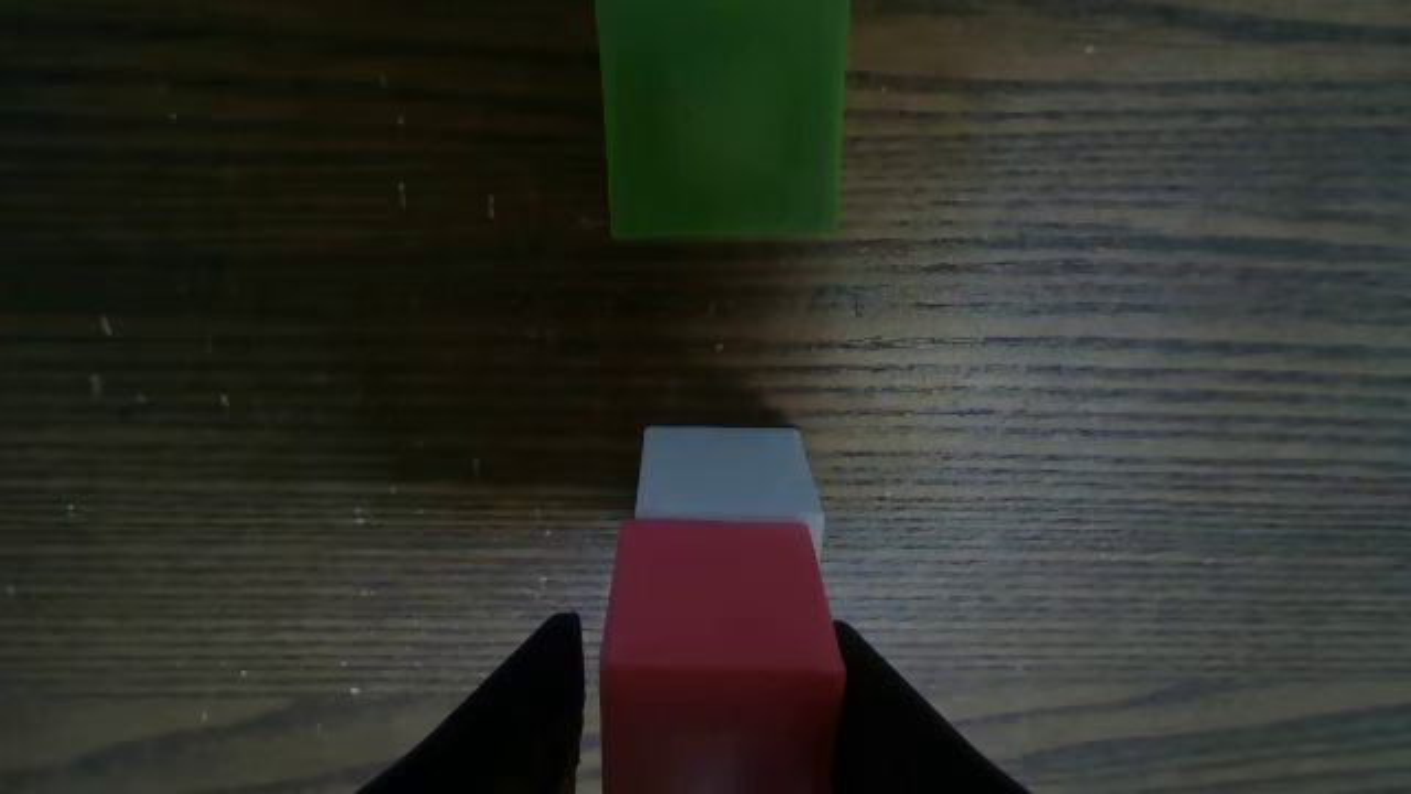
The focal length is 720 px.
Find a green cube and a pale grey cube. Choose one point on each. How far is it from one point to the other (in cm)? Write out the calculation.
Green cube: pixel (724, 111), depth: about 7.4 cm
Pale grey cube: pixel (728, 479), depth: about 10.5 cm
Offset in the image plane: about 4.2 cm
Depth offset = 10.5 - 7.4 = 3.1 cm
Distance = sqrt(offset in the image plane^2 + depth offset^2) = sqrt(4.2^2 + 3.1^2) = 5.2 cm
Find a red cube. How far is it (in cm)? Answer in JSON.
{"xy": [722, 629], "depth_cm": 7.9}
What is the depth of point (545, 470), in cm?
12.2
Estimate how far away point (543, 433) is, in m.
0.120
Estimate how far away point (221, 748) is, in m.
0.148
